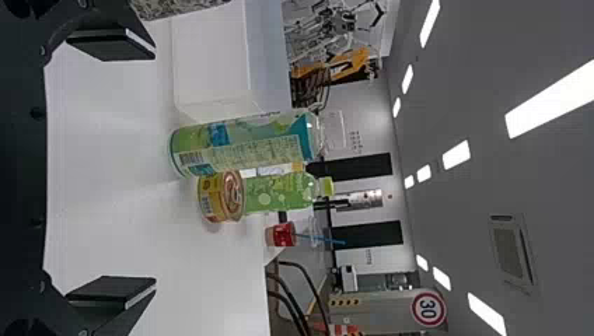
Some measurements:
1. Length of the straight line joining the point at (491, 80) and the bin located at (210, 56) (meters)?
approx. 4.03 m
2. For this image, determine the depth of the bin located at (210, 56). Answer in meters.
approx. 0.47 m
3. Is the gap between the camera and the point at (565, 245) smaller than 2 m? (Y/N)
N
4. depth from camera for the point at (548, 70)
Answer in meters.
approx. 2.57 m
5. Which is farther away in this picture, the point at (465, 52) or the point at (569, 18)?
the point at (465, 52)
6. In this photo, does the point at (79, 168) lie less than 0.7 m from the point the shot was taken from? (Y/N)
Y
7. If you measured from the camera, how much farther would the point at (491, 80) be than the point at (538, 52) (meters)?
approx. 0.93 m
